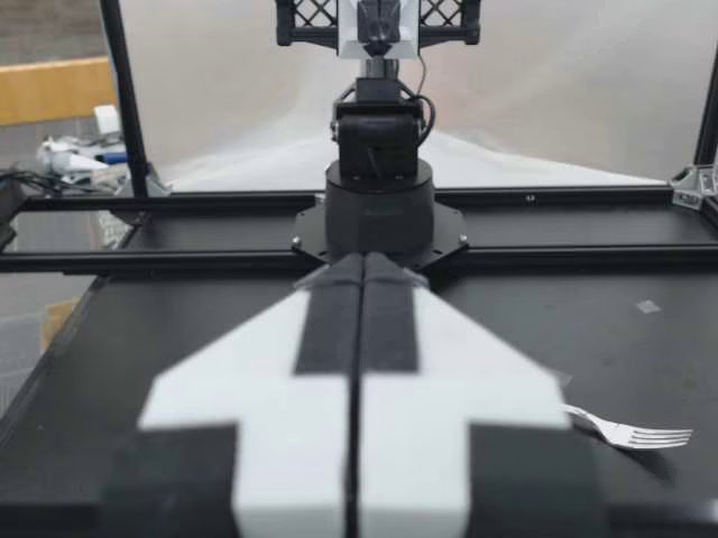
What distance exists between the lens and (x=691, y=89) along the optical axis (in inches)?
39.51

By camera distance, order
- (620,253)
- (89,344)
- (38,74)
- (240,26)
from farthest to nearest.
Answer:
(38,74) > (240,26) > (620,253) > (89,344)

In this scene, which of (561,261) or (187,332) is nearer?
(187,332)

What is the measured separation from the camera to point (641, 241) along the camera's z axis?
0.89 meters

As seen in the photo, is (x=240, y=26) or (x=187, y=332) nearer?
(x=187, y=332)

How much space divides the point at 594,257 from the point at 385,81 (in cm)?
32.0

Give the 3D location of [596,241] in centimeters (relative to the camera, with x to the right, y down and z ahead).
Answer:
(29.8, -4.7, 88.8)

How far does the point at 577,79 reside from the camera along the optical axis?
1.05 m

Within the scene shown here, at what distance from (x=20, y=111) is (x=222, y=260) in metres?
3.08

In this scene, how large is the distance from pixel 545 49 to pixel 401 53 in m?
0.53

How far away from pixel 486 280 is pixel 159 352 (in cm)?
35.9

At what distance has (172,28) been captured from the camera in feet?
2.98

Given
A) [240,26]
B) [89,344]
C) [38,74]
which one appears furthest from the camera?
[38,74]

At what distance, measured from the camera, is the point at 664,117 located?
103.5 centimetres

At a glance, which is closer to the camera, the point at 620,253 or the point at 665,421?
the point at 665,421

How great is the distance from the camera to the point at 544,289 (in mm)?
781

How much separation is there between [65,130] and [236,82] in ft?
9.27

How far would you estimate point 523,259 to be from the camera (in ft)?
2.73

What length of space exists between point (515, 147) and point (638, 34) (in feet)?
0.79

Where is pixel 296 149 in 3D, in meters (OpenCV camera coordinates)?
(-0.089, -0.195, 1.072)

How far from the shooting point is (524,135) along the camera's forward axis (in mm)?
1122

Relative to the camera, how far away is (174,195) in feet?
3.22

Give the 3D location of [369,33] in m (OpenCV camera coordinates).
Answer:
(0.011, -0.198, 0.573)
